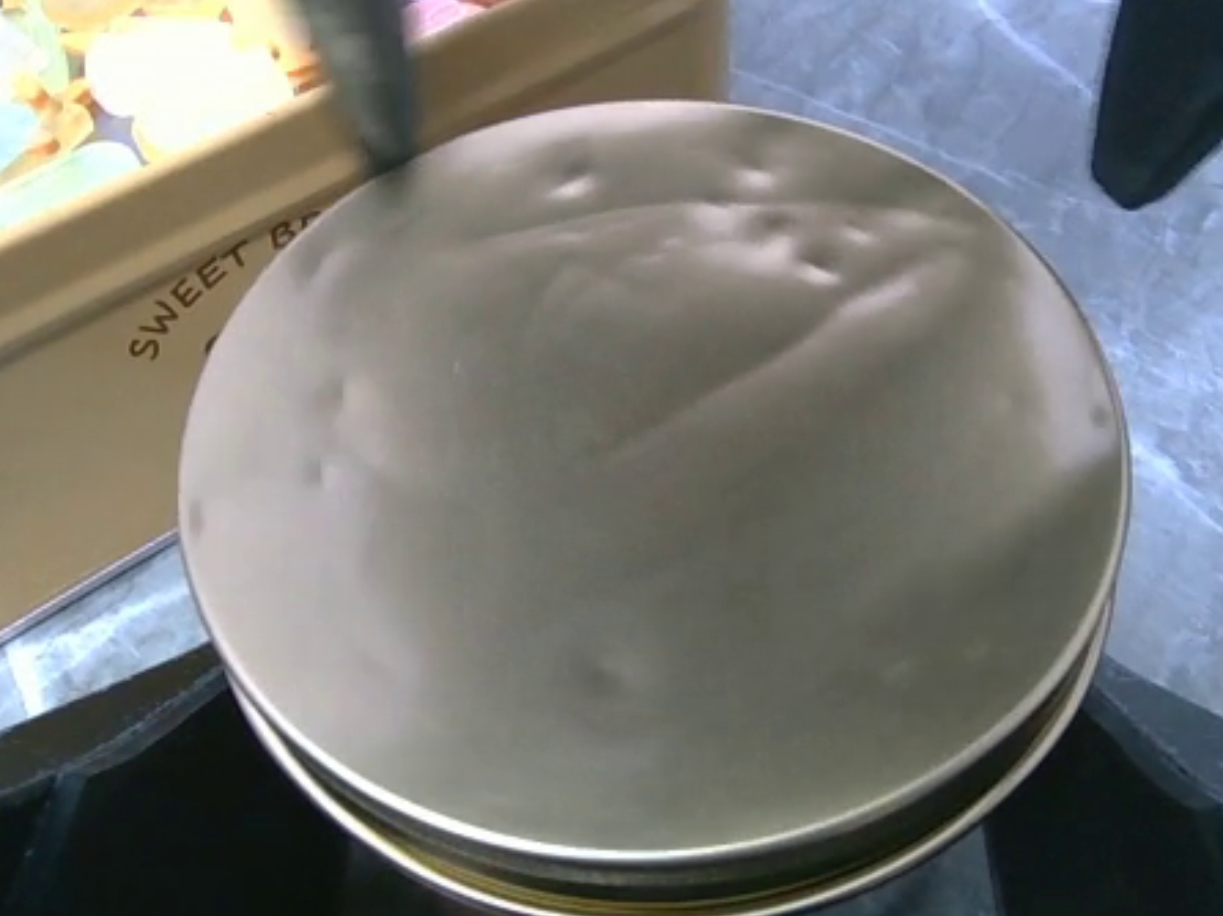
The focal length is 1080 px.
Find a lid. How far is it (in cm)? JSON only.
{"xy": [656, 478], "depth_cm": 8.7}
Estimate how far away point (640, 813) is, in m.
0.072
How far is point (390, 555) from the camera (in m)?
0.083
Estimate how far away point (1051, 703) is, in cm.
8.1
